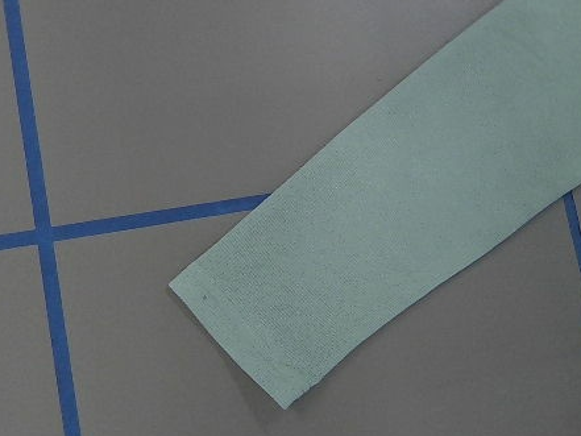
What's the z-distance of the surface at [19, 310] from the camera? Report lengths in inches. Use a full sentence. From the lens, the surface at [19, 310] is about 15.7 inches away.
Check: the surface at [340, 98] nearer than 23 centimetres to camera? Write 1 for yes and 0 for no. 0
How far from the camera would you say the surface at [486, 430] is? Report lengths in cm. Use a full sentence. The estimated depth of the surface at [486, 430] from the camera is 46.1 centimetres.
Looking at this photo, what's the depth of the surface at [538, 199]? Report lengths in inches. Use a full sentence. The range from the camera to the surface at [538, 199] is 19.3 inches.
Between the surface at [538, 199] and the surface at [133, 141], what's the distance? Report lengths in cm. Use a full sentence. The actual distance between the surface at [538, 199] and the surface at [133, 141] is close to 31.5 centimetres.
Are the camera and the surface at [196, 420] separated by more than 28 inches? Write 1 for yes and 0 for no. 0
